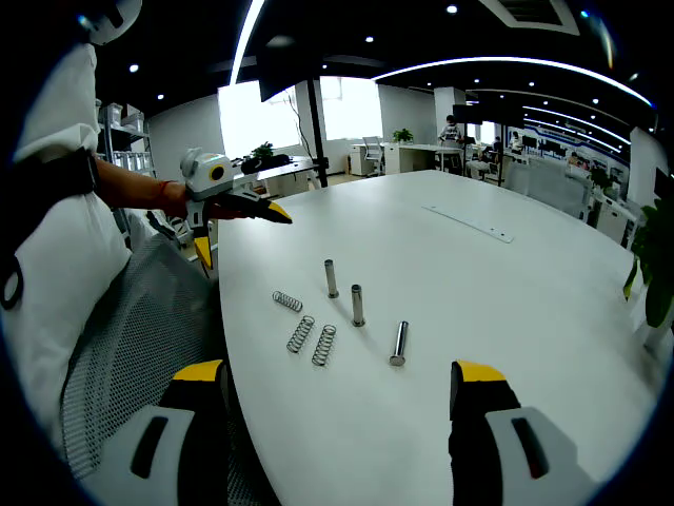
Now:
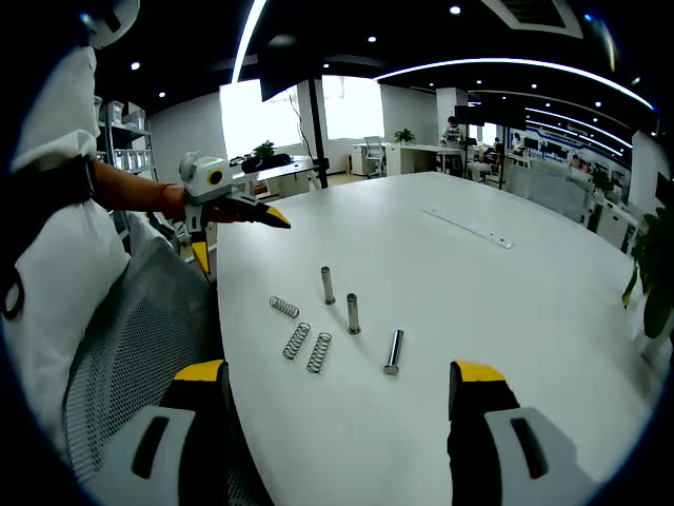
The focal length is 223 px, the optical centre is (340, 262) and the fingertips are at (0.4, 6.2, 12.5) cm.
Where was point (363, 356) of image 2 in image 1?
[368, 348]
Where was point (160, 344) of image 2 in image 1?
[161, 342]
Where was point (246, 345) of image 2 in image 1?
[250, 340]
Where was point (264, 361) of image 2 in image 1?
[268, 355]
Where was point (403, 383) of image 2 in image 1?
[408, 375]
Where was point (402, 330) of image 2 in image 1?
[407, 321]
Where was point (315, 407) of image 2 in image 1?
[320, 401]
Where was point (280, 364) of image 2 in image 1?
[284, 358]
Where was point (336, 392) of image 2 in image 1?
[339, 387]
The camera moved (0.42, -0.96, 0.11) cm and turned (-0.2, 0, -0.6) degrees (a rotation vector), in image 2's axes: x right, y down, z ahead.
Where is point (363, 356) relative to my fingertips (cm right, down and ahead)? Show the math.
Same point in image 1: (368, 348)
Lens distortion: small
Corrected for the turn = (368, 348) rotated by (0.2, 0, 0.6) degrees = (367, 347)
Shift in y = 347 - 356 = -9 px, too small to triangulate
Estimated depth ~ 24.2 cm
Right of the camera ~ 2.7 cm
Down from the camera ~ 11.0 cm
Offset = (right, down, depth) - fingertips = (2.7, 11.0, 24.2) - (0.4, 6.2, 12.5) = (2.3, 4.8, 11.7) cm
If I closed now, would that point be between the fingertips? no
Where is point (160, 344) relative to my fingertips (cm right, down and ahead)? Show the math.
Same point in image 1: (161, 342)
Lens distortion: too large to triangulate
Estimated depth ~ 19.4 cm
Right of the camera ~ -22.2 cm
Down from the camera ~ 10.1 cm
Offset = (right, down, depth) - fingertips = (-22.2, 10.1, 19.4) - (0.4, 6.2, 12.5) = (-22.6, 3.9, 6.9) cm
If I closed now, would that point be between the fingertips? no
